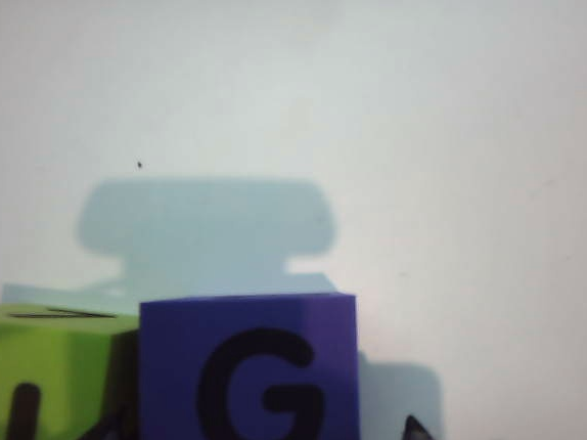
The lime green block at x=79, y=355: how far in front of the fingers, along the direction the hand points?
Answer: Approximately 0.6 inches
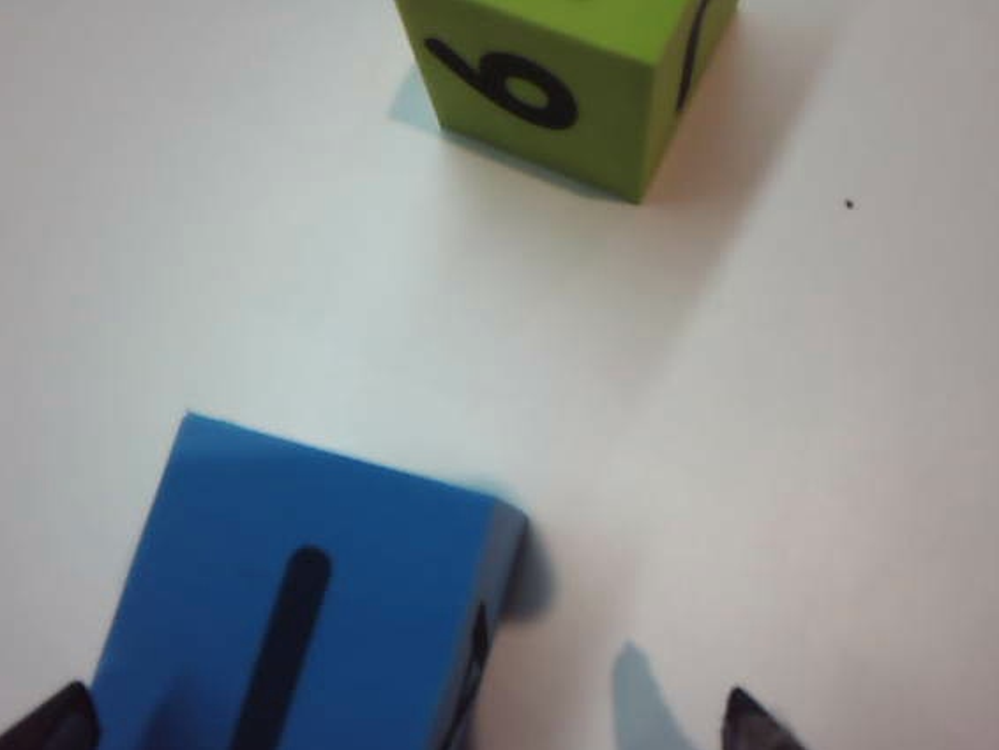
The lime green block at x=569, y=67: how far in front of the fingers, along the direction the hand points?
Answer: Approximately 3.1 inches
